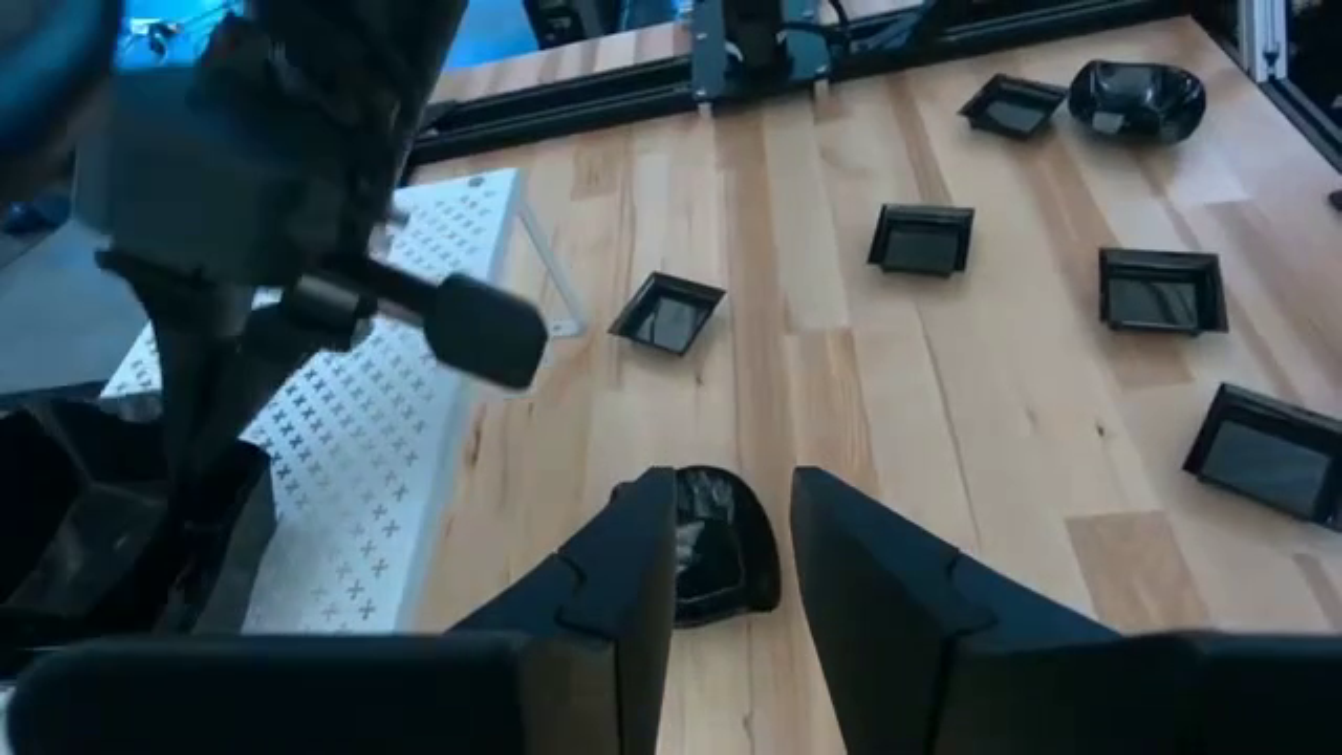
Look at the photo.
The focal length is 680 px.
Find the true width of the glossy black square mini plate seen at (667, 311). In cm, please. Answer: 6.0 cm
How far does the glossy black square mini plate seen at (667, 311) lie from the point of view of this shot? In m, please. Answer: 0.488 m
